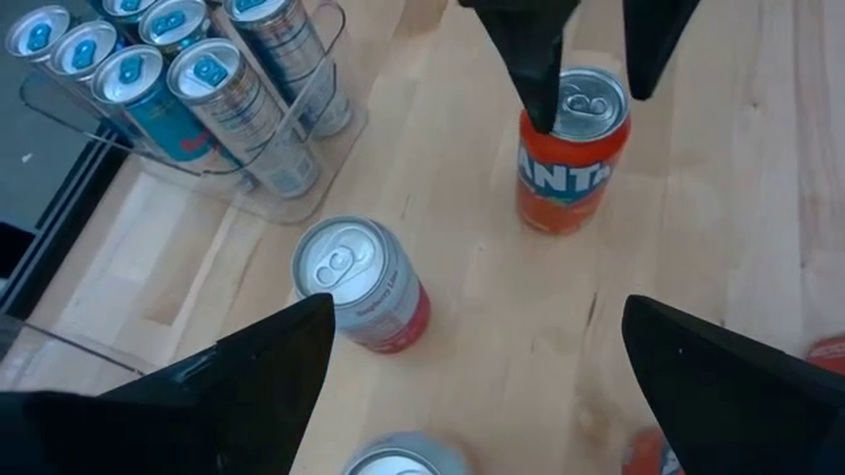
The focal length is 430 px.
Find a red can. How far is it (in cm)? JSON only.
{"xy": [568, 157], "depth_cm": 24.9}
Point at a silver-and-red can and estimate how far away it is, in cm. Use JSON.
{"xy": [350, 264], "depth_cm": 23.3}
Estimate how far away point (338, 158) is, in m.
0.405
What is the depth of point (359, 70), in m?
0.451
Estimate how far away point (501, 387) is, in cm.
31.0
